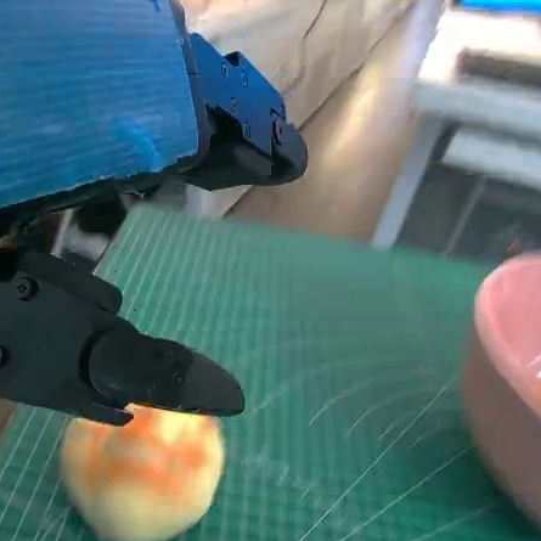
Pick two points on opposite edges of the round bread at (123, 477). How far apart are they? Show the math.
True span: about 7.4 cm
Opposite edges: (61, 477), (220, 477)
Span in pixels = 220 - 61 = 159 px
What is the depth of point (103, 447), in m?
0.21
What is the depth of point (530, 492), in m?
0.21
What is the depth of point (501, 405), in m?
0.21
